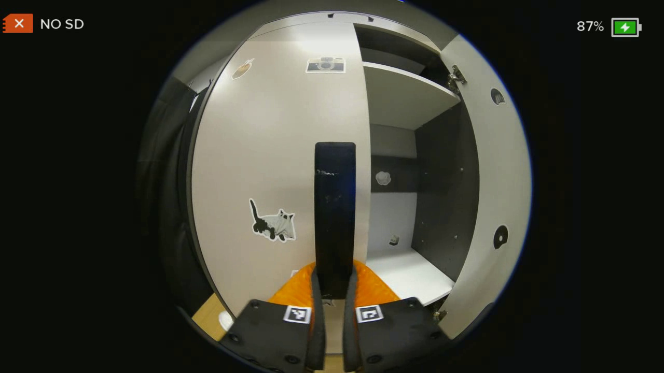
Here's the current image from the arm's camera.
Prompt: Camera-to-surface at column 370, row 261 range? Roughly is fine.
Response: It's 16 inches away.

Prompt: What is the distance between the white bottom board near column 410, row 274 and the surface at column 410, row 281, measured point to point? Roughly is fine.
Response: Roughly 1 inch.

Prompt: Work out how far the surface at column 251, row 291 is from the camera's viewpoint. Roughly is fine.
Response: It's 6 inches away.

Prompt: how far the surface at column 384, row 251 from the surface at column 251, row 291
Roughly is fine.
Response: Looks like 15 inches.

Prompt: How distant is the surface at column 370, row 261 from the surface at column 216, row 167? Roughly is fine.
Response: roughly 17 inches

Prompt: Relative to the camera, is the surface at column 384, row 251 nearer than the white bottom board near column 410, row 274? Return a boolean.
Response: False

